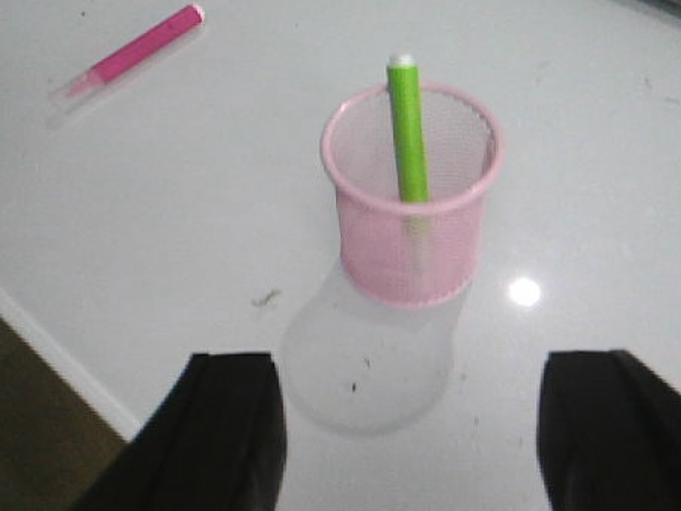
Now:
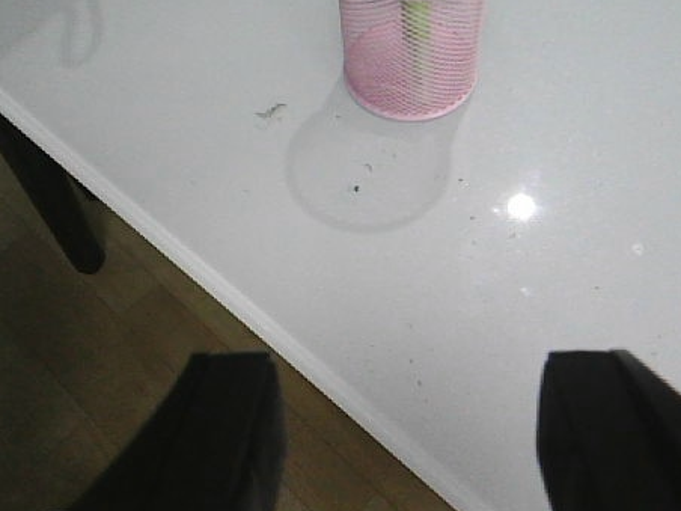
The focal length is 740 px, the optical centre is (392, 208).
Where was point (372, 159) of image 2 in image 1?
[371, 353]
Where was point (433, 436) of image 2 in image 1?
out of view
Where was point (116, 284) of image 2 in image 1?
hidden
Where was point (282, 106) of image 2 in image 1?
[277, 293]
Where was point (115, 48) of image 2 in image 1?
[110, 229]
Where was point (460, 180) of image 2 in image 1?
[462, 378]
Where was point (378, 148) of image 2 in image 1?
[377, 341]
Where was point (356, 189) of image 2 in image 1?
[354, 388]
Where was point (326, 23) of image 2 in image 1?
[324, 199]
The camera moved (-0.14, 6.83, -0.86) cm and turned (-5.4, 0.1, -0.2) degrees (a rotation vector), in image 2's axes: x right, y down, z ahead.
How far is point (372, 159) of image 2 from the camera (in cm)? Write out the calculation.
In image 1: (371, 353)
Lens distortion: small
Corrected for the turn = (371, 353) rotated by (5.4, -0.1, 0.2) degrees = (370, 282)
Shift in y = 282 - 159 = 123 px
Pixels from centre = 282 - 208 = 74 px
Depth = (focal length · move down - pixels from centre · move ahead) / shift = (740 · 6.83 - 74 · (-0.86)) / 123 = (5054.2 - (-63.64)) / 123 = 5117.84 / 123 = 41.6 cm
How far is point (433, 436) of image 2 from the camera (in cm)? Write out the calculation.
In image 1: out of view, so can't triangulate
Depth by eye ≈ 33.5 cm
